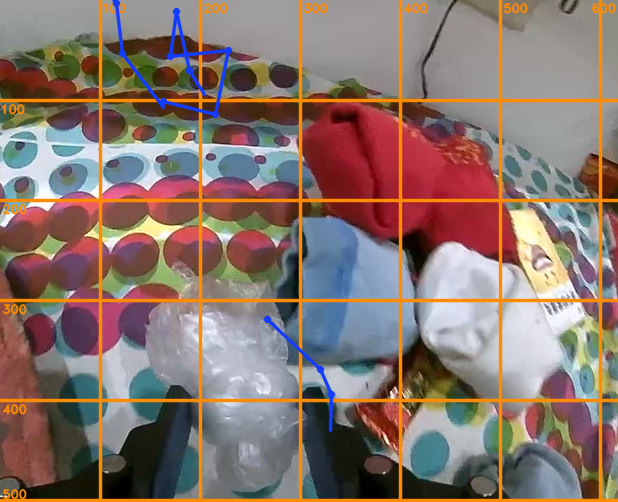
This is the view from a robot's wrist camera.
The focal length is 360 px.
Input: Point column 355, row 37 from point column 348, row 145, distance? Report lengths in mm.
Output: I'd say 160mm.
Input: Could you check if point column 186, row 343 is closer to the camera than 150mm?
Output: yes
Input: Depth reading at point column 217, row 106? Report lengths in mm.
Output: 238mm or so.
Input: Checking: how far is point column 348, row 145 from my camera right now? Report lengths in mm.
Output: Somewhere near 132mm.
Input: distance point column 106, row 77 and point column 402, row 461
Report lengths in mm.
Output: Just about 319mm.
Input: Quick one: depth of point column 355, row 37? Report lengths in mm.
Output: It's 236mm away.
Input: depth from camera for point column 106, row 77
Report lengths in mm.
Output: About 226mm from the camera.
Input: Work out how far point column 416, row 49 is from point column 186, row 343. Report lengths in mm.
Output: That's roughly 263mm.
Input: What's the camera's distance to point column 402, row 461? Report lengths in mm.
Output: About 147mm.
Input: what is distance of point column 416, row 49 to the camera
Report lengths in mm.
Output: It's 242mm away.
